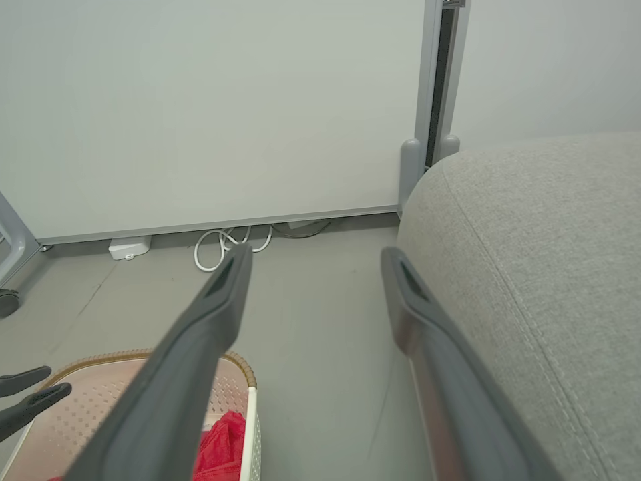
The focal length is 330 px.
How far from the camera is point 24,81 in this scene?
1.911 ft

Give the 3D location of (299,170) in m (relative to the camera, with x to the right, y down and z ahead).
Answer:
(-0.047, -0.155, 0.719)

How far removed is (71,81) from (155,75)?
163mm

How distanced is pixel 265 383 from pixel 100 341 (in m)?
0.365

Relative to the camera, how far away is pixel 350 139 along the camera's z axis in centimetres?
67.9

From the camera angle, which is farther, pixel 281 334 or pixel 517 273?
pixel 281 334

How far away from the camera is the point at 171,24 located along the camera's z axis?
1.769 feet

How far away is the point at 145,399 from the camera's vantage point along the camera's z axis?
0.060 m

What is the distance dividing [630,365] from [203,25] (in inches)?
26.67

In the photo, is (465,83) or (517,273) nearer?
(517,273)

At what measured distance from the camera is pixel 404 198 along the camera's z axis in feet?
2.521

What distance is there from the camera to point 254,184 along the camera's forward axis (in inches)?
29.10

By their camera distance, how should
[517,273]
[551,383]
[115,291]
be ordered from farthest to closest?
[115,291]
[517,273]
[551,383]

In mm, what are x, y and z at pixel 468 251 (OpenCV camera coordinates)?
(129, 10, 285)

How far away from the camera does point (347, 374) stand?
556mm

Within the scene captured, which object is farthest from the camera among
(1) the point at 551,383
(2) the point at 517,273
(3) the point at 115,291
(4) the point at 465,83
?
(3) the point at 115,291

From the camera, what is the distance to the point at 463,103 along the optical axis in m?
0.638

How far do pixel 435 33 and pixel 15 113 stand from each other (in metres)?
0.818

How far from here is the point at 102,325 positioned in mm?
682

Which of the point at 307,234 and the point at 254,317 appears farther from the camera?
the point at 307,234

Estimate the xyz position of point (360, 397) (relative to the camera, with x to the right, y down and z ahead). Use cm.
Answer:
(6.4, 25.3, 52.6)

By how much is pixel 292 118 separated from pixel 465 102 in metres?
0.343

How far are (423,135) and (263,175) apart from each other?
35.3cm
